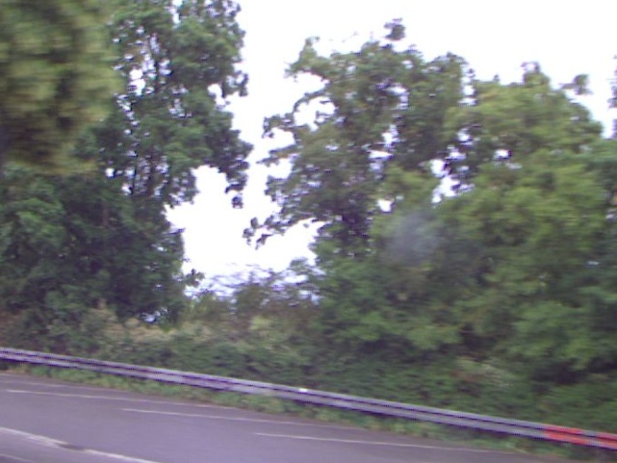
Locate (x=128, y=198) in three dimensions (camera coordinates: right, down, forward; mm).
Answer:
(-6221, -1072, 32681)

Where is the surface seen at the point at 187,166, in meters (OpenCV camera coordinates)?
(-3.51, -1.77, 27.38)

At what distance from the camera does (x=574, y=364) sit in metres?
21.6

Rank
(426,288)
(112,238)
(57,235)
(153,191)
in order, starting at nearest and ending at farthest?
(426,288), (57,235), (112,238), (153,191)

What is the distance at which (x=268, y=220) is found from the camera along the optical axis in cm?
3205

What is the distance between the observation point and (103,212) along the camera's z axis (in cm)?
3026

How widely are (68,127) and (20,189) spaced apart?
54.3 ft

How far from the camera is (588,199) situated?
20.7m

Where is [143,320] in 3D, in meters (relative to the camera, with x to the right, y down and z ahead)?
(-5.36, 2.76, 30.44)

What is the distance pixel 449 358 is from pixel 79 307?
37.4 ft

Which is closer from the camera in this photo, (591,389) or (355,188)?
(591,389)

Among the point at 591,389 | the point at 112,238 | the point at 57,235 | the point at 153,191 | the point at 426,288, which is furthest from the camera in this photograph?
the point at 153,191

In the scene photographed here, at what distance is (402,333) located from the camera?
23.2m

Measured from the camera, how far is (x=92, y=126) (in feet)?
36.1

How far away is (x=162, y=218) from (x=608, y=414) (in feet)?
49.0

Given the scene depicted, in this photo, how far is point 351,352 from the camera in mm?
24119

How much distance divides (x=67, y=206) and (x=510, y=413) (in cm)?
1460

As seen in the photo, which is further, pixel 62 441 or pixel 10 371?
pixel 10 371

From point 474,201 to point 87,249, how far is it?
1228 cm

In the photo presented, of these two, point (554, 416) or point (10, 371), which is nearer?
point (554, 416)

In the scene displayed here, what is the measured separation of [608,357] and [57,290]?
19.2 metres

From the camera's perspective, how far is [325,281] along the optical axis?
944 inches

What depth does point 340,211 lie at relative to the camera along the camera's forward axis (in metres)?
26.8
